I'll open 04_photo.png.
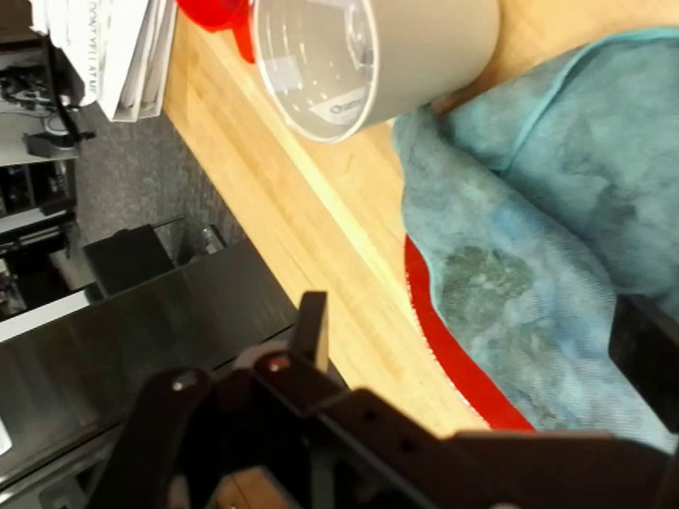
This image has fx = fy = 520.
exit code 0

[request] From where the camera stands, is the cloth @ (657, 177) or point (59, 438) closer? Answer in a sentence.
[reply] The cloth @ (657, 177) is closest.
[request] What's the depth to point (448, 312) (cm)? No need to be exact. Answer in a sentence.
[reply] Point (448, 312) sits about 36 cm away.
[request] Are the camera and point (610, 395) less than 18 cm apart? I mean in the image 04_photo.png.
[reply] No.
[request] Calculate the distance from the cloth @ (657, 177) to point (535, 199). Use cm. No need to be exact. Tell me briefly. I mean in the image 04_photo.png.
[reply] Just about 8 cm.
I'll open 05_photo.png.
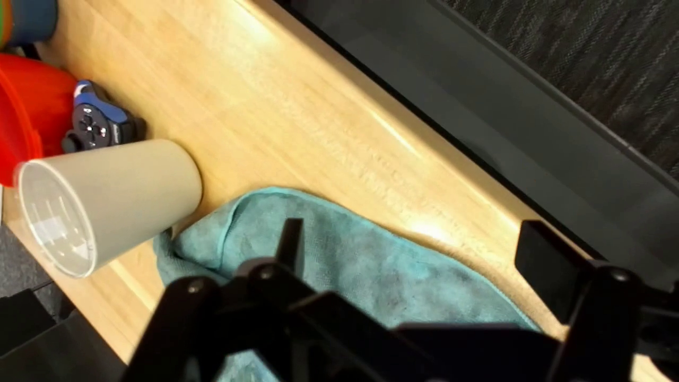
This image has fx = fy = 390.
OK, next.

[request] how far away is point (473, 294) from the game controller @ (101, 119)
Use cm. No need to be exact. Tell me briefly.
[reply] 36 cm or so.
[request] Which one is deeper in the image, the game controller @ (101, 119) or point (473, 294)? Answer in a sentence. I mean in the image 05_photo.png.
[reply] The game controller @ (101, 119) lies farther out.
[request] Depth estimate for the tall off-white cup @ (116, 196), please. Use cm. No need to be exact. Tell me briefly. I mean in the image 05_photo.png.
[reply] Approximately 30 cm.
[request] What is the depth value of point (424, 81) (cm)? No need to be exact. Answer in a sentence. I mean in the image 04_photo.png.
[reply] The camera is 27 cm from point (424, 81).
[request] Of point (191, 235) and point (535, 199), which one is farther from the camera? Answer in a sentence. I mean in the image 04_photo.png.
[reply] Point (191, 235) lies farther out.
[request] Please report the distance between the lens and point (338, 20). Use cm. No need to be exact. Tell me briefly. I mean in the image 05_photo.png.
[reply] 134 cm.
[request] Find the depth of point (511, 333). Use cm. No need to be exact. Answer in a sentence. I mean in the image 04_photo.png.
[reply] Its depth is about 33 cm.
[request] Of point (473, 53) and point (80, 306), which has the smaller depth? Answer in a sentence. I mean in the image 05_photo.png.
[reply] The closer one is point (80, 306).
